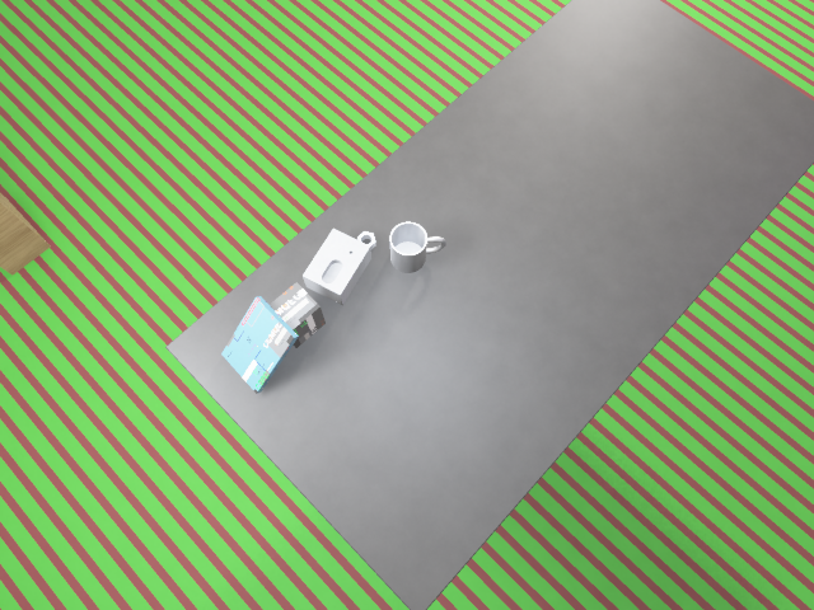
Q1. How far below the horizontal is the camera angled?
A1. about 69 degrees

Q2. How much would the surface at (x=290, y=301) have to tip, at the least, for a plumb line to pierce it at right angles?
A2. about 0 degrees

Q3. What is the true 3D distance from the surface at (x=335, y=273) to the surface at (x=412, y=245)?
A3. about 17 cm

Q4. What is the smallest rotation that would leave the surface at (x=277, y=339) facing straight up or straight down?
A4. about 42 degrees

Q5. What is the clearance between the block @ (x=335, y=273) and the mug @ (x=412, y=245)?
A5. about 4 cm

